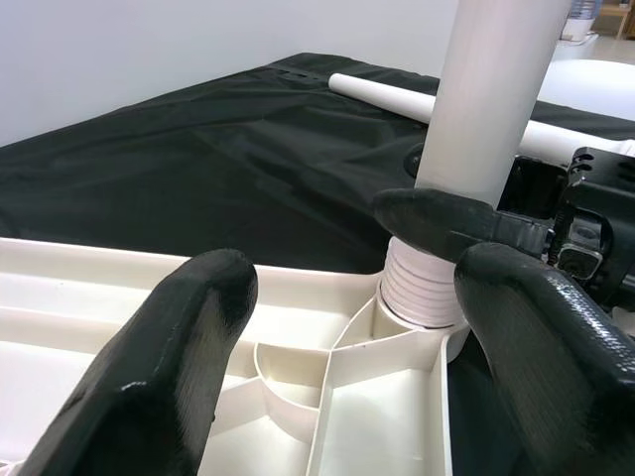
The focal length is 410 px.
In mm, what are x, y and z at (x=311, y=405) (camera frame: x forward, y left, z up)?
(172, 5, -71)

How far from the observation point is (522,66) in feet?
0.46

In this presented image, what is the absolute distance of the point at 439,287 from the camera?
0.573 feet

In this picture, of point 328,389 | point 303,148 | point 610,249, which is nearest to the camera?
point 610,249

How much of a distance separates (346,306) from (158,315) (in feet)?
0.51

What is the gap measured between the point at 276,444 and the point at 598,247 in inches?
5.66

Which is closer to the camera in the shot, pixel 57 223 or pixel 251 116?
pixel 57 223

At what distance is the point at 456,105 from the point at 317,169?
201 mm

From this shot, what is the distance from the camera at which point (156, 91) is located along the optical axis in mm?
454

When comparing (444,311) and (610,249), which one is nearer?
(610,249)

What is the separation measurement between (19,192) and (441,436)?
364 mm

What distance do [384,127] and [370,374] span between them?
0.31m

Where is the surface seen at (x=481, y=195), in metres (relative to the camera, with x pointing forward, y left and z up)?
(0.166, -0.068, 0.020)

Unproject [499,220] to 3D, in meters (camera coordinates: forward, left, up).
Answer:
(0.144, -0.066, 0.008)

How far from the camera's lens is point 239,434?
16.4cm

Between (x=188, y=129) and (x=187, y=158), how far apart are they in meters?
0.07

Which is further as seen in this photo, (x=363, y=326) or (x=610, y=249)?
(x=363, y=326)

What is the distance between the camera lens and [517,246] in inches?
5.52

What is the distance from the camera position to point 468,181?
0.16 m

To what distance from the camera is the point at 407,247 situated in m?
0.18

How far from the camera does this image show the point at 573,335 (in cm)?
6.1

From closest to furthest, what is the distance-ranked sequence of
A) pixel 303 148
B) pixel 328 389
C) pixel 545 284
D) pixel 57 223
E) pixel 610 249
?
1. pixel 545 284
2. pixel 610 249
3. pixel 328 389
4. pixel 57 223
5. pixel 303 148

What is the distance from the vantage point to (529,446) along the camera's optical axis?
0.07 meters
